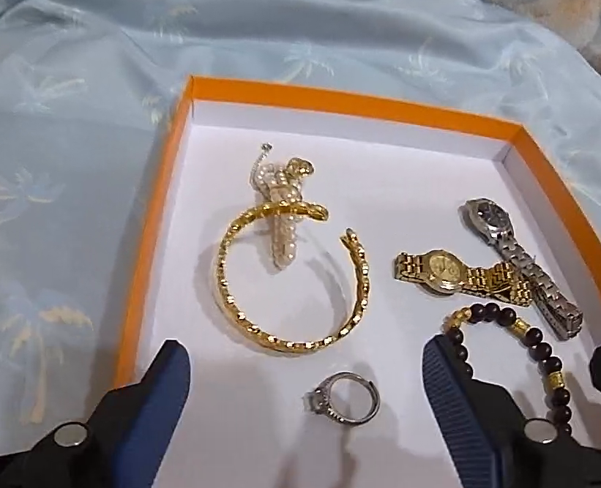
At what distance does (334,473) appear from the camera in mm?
133

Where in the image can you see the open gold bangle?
[289, 284]

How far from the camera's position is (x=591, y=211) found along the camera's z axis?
260 mm

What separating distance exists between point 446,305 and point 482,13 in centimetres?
25.3

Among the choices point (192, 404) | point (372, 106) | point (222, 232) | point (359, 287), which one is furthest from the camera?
point (372, 106)

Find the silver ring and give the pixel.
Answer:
(344, 395)

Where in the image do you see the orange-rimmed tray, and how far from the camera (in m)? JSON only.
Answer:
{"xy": [346, 102], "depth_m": 0.241}

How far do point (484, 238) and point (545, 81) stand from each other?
16.6cm

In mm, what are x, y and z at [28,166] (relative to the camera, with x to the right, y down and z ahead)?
(-136, -37, 192)

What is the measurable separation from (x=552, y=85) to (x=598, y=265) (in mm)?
173

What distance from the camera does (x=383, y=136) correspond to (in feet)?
0.842

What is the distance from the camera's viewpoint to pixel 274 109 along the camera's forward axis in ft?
0.786

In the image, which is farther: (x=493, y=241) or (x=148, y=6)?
(x=148, y=6)

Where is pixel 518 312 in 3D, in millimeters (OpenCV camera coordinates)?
(103, 33, 193)

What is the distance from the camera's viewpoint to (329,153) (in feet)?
0.806

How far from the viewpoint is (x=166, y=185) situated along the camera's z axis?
18.0 centimetres

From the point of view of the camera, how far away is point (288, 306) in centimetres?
17.5

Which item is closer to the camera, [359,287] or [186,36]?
[359,287]

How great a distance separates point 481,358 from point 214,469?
113mm

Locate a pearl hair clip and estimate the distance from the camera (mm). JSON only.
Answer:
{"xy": [285, 211], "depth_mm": 177}

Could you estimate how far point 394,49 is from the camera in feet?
0.955
